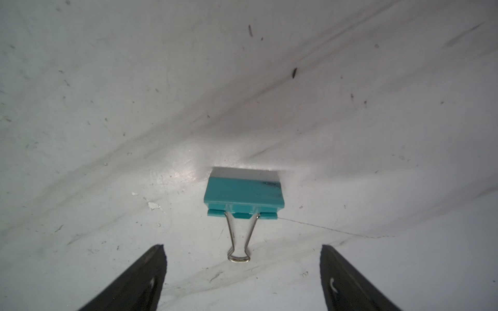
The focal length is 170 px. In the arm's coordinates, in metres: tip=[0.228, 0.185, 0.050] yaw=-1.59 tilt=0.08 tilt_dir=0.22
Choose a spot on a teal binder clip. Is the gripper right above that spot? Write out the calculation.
Teal binder clip: pixel (244, 199)
Spot straight below the gripper: (245, 212)
Error right in the image ≈ 0.000 m
Error up in the image ≈ 0.017 m
Image right, in the arm's axes = (cos(yaw), sin(yaw)) = (cos(-1.59), sin(-1.59)) = (-0.019, -1.000)
Image up, in the arm's axes = (-sin(yaw), cos(yaw)) = (1.000, -0.019)
Move = error right × image right + error up × image up = 0.000 × (-0.019, -1.000) + 0.017 × (1.000, -0.019) = (0.017, 0.000) m
Goal = tip + move = (0.228, 0.185) + (0.017, 0.000) = (0.245, 0.185) m
Length of the move = √(0.017² + 0.000²) = 0.017 m
Lined up (within 0.02 m)? 0.017 < 0.02, so yes
